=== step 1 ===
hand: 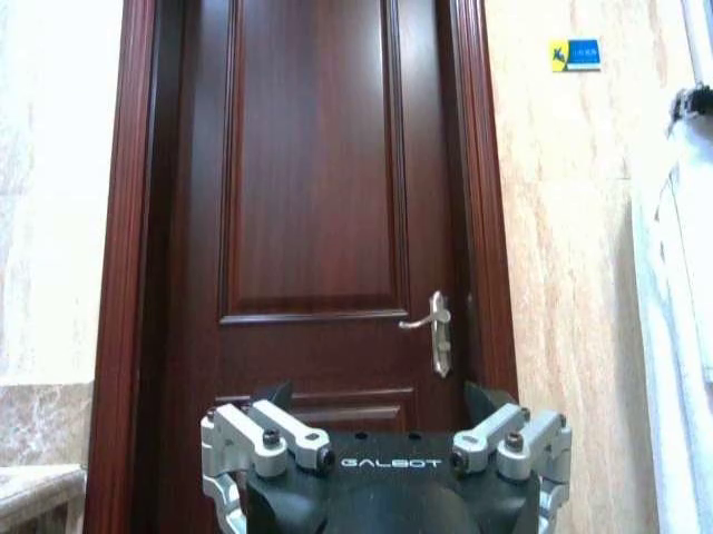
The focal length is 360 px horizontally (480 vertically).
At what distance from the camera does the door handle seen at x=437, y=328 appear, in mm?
845 mm
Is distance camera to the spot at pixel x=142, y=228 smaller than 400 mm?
nope
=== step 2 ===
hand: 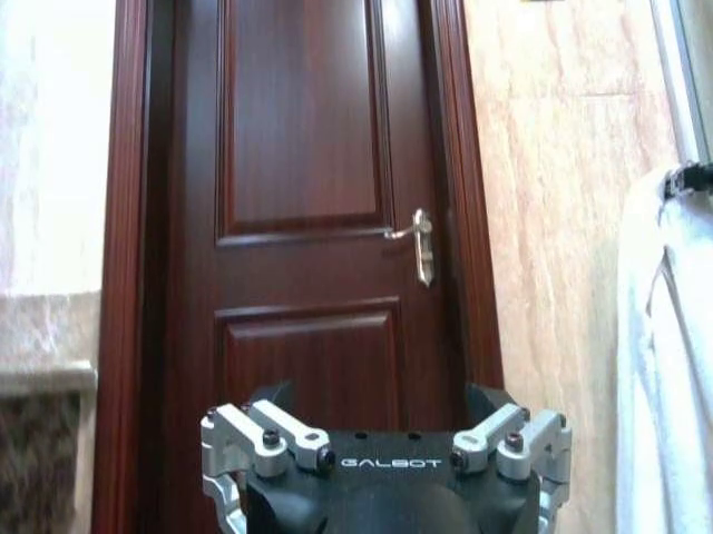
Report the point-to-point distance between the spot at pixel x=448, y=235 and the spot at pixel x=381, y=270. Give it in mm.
176 mm
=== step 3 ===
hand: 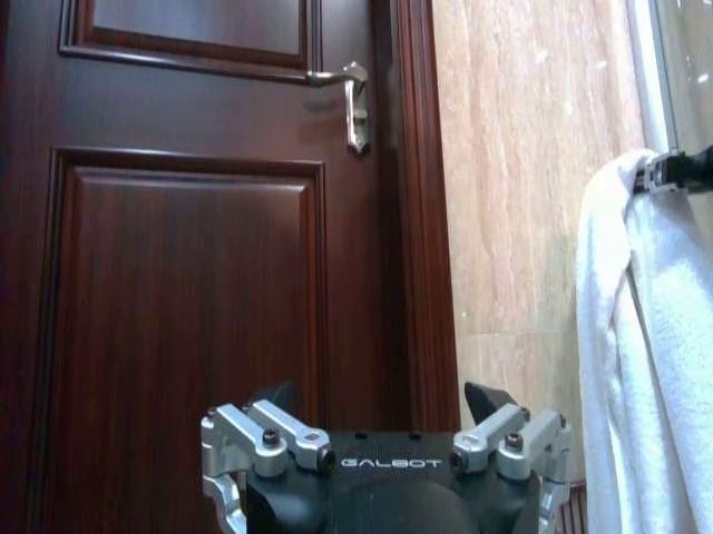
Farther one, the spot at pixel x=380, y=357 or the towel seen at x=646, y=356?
the spot at pixel x=380, y=357
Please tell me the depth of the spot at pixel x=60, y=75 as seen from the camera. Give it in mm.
611 mm
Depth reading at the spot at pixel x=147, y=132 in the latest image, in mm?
632 mm
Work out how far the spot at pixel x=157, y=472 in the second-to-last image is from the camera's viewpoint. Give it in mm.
785 mm
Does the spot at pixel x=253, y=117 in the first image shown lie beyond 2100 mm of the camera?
nope
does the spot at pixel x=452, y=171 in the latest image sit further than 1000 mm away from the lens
nope
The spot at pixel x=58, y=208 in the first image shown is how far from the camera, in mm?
783 mm
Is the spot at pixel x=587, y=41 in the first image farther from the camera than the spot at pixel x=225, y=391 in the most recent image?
yep
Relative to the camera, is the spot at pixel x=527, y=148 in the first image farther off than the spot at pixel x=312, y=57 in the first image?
nope
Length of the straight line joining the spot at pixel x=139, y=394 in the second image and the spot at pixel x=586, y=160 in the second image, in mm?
1088 mm
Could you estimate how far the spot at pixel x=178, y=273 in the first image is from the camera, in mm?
850 mm
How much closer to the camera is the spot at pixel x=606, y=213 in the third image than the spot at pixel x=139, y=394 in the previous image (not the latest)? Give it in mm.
203 mm
